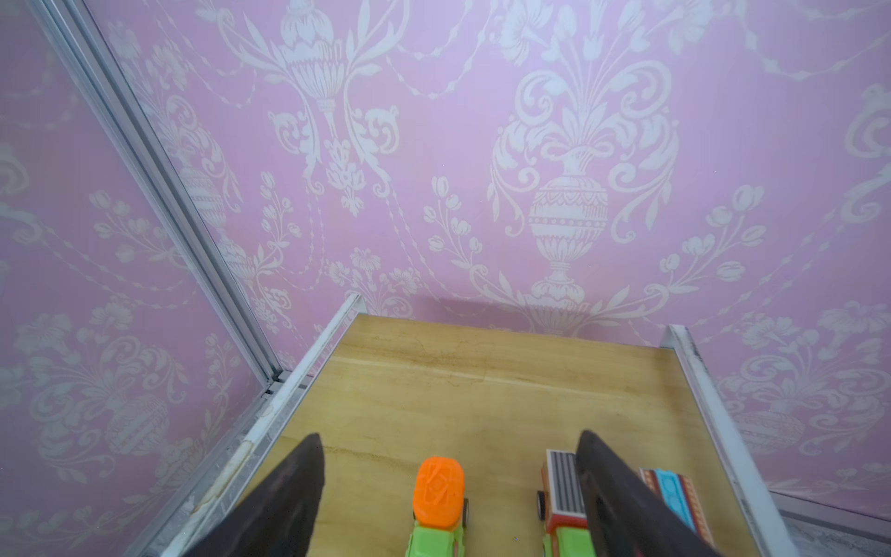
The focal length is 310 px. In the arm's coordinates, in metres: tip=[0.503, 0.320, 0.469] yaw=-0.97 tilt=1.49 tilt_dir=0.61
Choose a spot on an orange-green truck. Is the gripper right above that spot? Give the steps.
Orange-green truck: pixel (438, 496)
Going straight down, the gripper lands: below the image
Error right in the image ≈ -0.012 m
Error up in the image ≈ 0.025 m
Image right, in the arm's axes = (cos(yaw), sin(yaw)) = (cos(-0.97), sin(-0.97)) = (0.565, -0.825)
Image up, in the arm's axes = (-sin(yaw), cos(yaw)) = (0.825, 0.565)
Move = error right × image right + error up × image up = -0.012 × (0.565, -0.825) + 0.025 × (0.825, 0.565) = (0.014, 0.024) m
Goal = tip + move = (0.503, 0.320) + (0.014, 0.024) = (0.517, 0.344) m
Length of the move = √(0.014² + 0.024²) = 0.028 m
Lined up (within 0.02 m)? 0.028 ≥ 0.02, so no
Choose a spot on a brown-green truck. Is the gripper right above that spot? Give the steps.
Brown-green truck: pixel (559, 487)
Going straight down, the gripper lands: below the image
Error right in the image ≈ 0.048 m
Error up in the image ≈ 0.026 m
Image right, in the arm's axes = (cos(yaw), sin(yaw)) = (cos(-0.97), sin(-0.97)) = (0.565, -0.825)
Image up, in the arm's axes = (-sin(yaw), cos(yaw)) = (0.825, 0.565)
Move = error right × image right + error up × image up = 0.048 × (0.565, -0.825) + 0.026 × (0.825, 0.565) = (0.049, -0.025) m
Goal = tip + move = (0.503, 0.320) + (0.049, -0.025) = (0.552, 0.295) m
Length of the move = √(0.049² + (-0.025)²) = 0.055 m
Lined up (within 0.02 m)? 0.055 ≥ 0.02, so no
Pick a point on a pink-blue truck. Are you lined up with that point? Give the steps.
Pink-blue truck: pixel (672, 489)
Going straight down, the gripper lands: below the image
Error right in the image ≈ 0.103 m
Error up in the image ≈ 0.024 m
Image right, in the arm's axes = (cos(yaw), sin(yaw)) = (cos(-0.97), sin(-0.97)) = (0.565, -0.825)
Image up, in the arm's axes = (-sin(yaw), cos(yaw)) = (0.825, 0.565)
Move = error right × image right + error up × image up = 0.103 × (0.565, -0.825) + 0.024 × (0.825, 0.565) = (0.078, -0.071) m
Goal = tip + move = (0.503, 0.320) + (0.078, -0.071) = (0.581, 0.249) m
Length of the move = √(0.078² + (-0.071)²) = 0.105 m
Lined up (within 0.02 m)? 0.105 ≥ 0.02, so no
